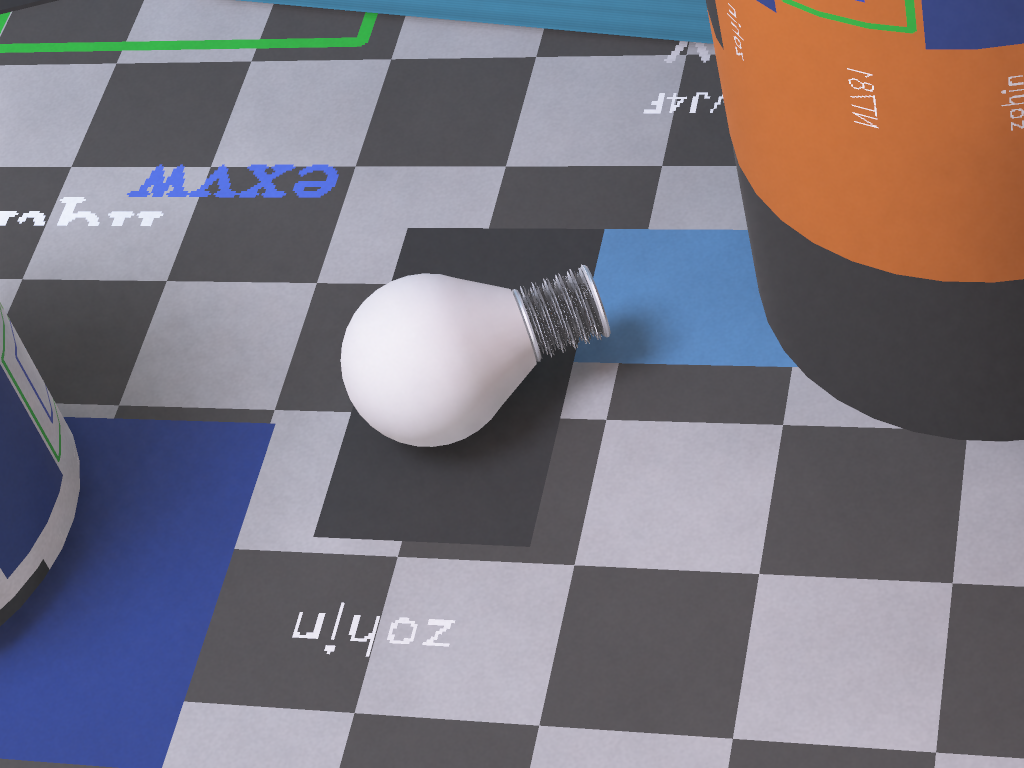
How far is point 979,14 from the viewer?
0.32 m

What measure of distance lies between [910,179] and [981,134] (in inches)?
0.59

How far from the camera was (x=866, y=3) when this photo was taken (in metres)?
0.32

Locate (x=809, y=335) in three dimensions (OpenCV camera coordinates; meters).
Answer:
(0.051, -0.008, 0.396)

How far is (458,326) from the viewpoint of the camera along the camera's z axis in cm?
39.5

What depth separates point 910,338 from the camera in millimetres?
376

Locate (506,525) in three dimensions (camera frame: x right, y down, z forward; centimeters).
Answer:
(-0.1, 2.4, 40.0)

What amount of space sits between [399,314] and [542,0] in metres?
0.11

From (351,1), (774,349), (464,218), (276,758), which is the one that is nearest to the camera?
(276,758)

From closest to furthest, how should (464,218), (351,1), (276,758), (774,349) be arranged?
(276,758), (774,349), (464,218), (351,1)

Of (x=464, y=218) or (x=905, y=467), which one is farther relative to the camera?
(x=464, y=218)

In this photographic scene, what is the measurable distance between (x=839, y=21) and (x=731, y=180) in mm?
114

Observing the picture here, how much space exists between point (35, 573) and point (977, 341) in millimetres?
165

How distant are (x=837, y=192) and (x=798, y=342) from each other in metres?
0.05

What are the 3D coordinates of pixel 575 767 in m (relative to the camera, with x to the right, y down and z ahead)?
(0.010, 0.060, 0.366)

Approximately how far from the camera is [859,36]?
1.080 feet

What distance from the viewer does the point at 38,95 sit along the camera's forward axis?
50.1cm

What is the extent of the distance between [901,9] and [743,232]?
114 millimetres

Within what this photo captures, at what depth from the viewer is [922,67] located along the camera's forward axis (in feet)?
1.08

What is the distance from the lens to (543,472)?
40.6 cm

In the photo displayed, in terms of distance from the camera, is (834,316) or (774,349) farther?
(774,349)

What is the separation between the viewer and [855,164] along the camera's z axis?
0.35 m
